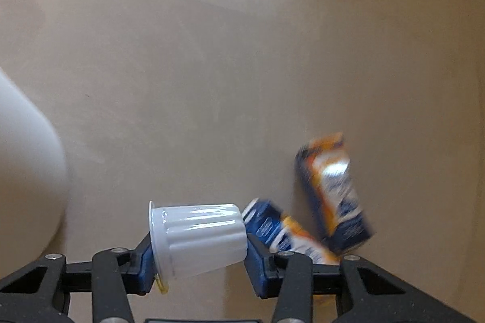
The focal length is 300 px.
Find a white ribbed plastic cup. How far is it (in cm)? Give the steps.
Location: (192, 239)
Edge pixels: (152, 244), (244, 226)
Span in the image = √((244 - 152)² + (244 - 226)²) = 94 px
True span ≈ 3.9 cm
Depth = focal length × true span / span in the image = 300 × 3.9 / 94 = 12.4 cm
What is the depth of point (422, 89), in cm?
32.2
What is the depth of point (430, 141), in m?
0.303
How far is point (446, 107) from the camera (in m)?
0.314
